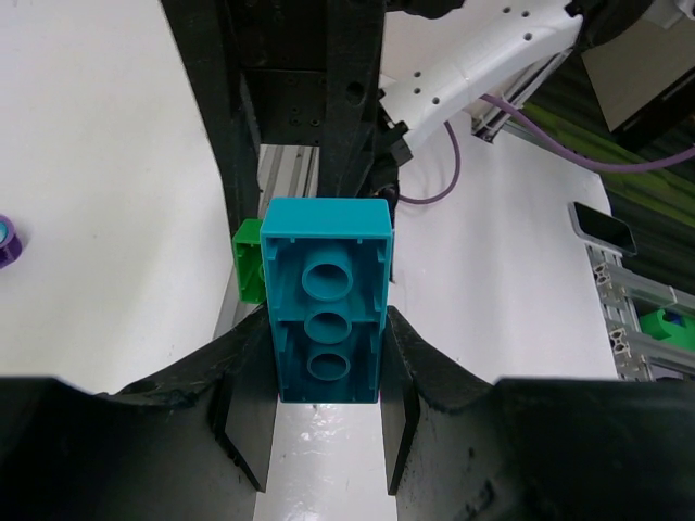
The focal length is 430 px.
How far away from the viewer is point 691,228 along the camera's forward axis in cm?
289.6

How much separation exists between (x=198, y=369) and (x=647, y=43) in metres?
3.949

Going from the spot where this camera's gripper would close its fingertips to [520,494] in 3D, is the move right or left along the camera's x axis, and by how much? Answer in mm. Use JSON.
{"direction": "right", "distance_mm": 20}

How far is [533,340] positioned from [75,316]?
21.66 inches

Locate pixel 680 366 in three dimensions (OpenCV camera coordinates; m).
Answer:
(0.530, 0.162, 0.672)

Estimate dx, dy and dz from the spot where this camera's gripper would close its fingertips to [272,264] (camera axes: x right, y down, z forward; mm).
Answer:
(-13, -17, -40)

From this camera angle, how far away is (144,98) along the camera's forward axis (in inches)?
20.41

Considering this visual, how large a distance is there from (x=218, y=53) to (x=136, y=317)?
31.0 cm

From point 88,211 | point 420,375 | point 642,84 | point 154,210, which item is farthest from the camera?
point 642,84

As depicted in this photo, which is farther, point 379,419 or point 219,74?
point 379,419

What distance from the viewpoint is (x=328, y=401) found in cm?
13.6

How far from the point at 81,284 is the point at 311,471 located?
0.274m

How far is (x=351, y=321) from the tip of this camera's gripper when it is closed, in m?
0.034

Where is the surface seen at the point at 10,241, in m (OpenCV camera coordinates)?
(-0.287, -0.019, 0.359)

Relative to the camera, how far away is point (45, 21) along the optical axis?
0.513 m

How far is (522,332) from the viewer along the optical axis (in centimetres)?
59.1

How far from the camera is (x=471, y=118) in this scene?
2.552 ft

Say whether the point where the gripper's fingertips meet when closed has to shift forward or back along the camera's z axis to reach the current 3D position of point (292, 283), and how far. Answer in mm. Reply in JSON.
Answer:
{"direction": "back", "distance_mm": 32}

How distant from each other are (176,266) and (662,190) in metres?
3.549

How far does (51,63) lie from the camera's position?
489 mm

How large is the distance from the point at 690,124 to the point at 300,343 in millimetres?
4945

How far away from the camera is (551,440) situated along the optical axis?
31 millimetres

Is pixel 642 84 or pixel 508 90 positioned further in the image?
pixel 642 84

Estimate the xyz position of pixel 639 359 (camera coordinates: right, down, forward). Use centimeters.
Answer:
(44.4, 14.5, 64.2)

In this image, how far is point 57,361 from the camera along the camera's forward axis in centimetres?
35.6

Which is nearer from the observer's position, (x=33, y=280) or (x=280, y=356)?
(x=280, y=356)

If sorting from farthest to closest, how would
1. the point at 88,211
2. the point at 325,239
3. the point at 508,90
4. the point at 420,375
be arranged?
the point at 508,90
the point at 88,211
the point at 325,239
the point at 420,375
